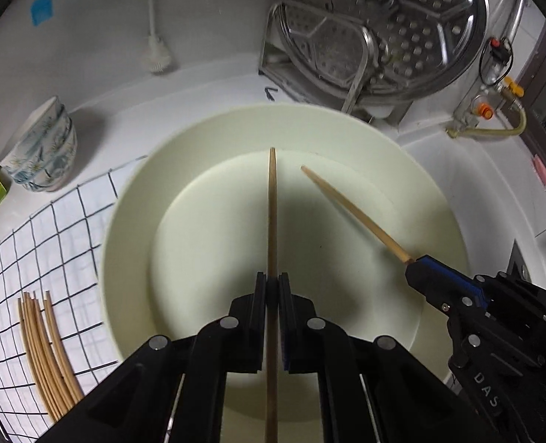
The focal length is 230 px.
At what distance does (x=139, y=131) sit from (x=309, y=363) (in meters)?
0.339

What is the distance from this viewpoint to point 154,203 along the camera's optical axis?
0.168 metres

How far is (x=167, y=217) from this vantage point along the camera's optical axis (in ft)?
0.616

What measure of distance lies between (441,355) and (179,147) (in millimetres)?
276

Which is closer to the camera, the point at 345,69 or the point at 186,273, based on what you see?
the point at 186,273

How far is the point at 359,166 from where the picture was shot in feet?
0.778

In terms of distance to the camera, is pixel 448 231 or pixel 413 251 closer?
pixel 448 231

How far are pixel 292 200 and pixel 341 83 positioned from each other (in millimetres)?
180

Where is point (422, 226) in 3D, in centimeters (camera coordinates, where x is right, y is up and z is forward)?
(15.9, -0.5, 20.3)

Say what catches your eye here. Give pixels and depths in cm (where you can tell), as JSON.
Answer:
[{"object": "large pale-green basin", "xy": [131, 211], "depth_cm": 14.1}, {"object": "gas valve", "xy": [485, 111]}, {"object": "steel steamer rack", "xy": [380, 30]}, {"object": "checked cloth", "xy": [39, 252]}, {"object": "wooden chopstick", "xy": [272, 211], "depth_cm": 17.9}]

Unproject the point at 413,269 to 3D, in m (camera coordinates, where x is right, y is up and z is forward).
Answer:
(0.089, -0.031, 0.122)

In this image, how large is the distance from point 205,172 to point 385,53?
0.803 feet

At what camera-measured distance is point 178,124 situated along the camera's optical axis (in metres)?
0.281

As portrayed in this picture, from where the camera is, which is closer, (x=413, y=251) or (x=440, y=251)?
(x=440, y=251)

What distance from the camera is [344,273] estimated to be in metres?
0.188

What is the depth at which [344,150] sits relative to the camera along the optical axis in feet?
0.758

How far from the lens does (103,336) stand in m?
0.148

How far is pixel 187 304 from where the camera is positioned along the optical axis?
0.159 metres
